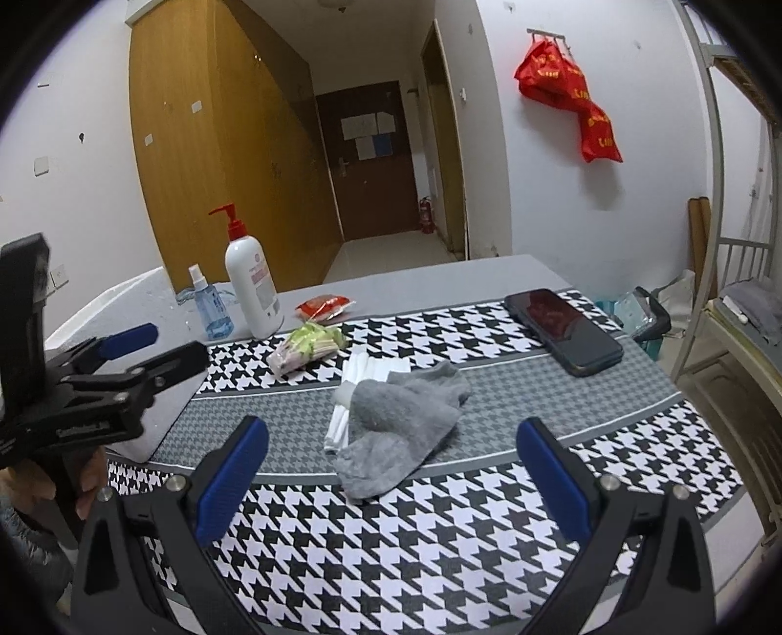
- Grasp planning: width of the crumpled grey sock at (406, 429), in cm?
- Side to side, the width of the crumpled grey sock at (406, 429) is about 7.3 centimeters.
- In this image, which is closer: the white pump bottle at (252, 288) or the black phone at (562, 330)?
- Between the white pump bottle at (252, 288) and the black phone at (562, 330), the lens is nearest to the black phone.
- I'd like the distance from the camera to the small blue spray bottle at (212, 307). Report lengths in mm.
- The estimated depth of the small blue spray bottle at (212, 307) from the camera is 423 millimeters.
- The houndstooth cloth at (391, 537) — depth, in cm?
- Seen from the camera, the houndstooth cloth at (391, 537) lies at a depth of 16.1 centimeters.
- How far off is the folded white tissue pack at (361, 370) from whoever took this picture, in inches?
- In this image, the depth of the folded white tissue pack at (361, 370) is roughly 11.6 inches.
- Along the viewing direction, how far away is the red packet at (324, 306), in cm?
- Along the camera's viewing axis, the red packet at (324, 306) is 40.7 centimeters out.
